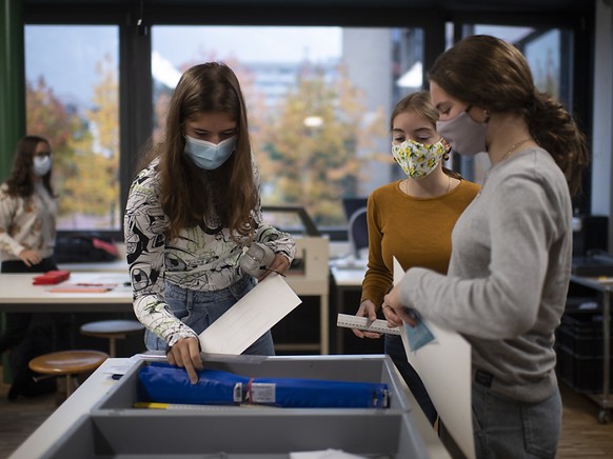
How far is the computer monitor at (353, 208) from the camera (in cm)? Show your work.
Opposite edges: (341, 202), (367, 202)
True size: about 16.9 cm
Apparent size = 367 - 341 = 26 px
Focal length: about 670 px
Depth = focal length * true size / apparent size = 670 * 16.9 / 26 = 435.5 cm
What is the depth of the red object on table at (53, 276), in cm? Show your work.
Opposite edges: (32, 280), (70, 275)
True size: about 19.6 cm
Apparent size = sqrt((70 - 32)^2 + (280 - 275)^2) = 38 px
Depth = focal length * true size / apparent size = 670 * 19.6 / 38 = 345.6 cm
